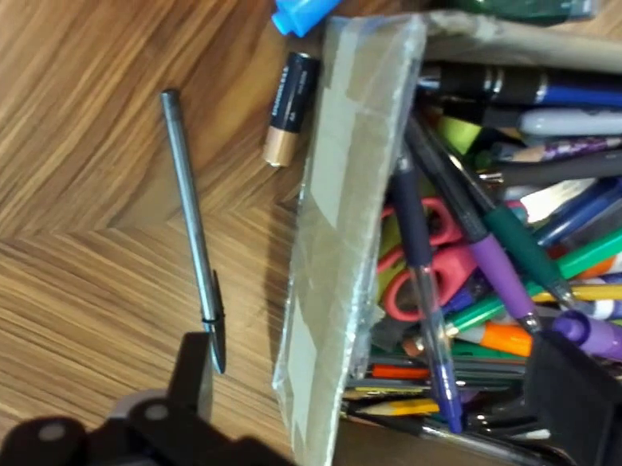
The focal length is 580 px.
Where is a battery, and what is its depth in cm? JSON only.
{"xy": [291, 107], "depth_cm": 25.8}
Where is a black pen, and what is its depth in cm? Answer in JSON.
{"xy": [195, 227], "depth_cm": 28.4}
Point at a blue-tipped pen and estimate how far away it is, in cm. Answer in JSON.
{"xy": [429, 302], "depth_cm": 24.9}
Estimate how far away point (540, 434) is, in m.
0.310
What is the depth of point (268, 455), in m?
0.094
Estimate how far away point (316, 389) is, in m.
0.235
